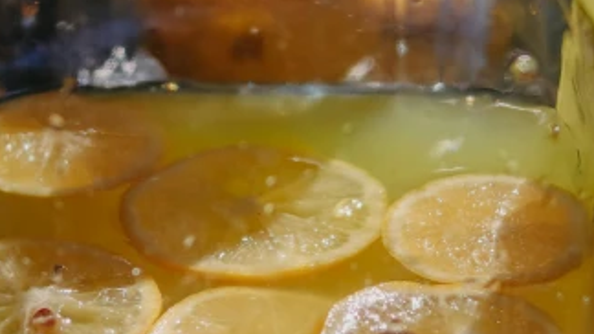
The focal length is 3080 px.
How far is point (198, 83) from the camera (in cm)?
71.9
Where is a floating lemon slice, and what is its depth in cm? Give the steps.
Location: (253, 213)
Endpoints: (123, 217), (384, 210)
Size in the image = √((384 - 123)² + (217 - 210)²) = 261 px
Physical size ≈ 5.7 cm
Depth = focal length × physical size / size in the image = 3080 × 5.7 / 261 = 67.3 cm
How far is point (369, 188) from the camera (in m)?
0.69
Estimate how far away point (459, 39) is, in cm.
65.5
